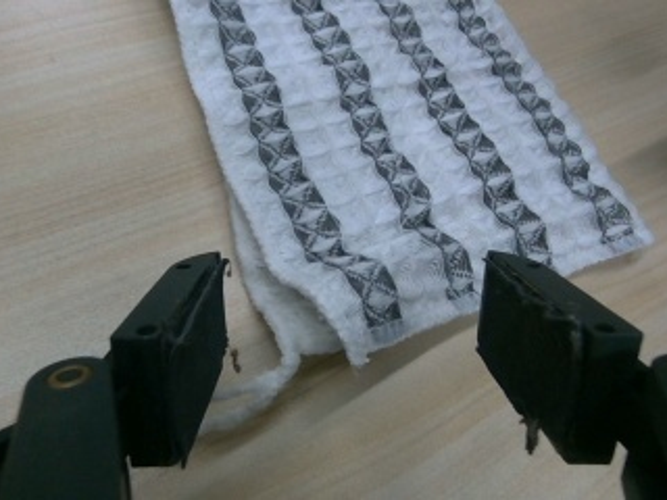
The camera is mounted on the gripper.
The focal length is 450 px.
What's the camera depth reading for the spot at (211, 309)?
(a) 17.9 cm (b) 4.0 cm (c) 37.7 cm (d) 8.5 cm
(d)
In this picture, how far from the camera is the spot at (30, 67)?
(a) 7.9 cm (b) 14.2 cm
(b)
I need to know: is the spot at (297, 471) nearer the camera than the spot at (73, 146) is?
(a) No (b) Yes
(b)
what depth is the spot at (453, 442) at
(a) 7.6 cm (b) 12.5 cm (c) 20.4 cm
(b)
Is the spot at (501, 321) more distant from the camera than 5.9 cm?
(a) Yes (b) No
(a)
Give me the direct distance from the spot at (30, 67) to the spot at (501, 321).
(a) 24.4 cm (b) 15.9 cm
(b)
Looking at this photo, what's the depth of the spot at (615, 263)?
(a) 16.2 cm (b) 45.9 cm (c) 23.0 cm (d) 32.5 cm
(a)
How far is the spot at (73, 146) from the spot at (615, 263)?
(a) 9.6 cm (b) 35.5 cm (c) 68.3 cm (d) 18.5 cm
(d)
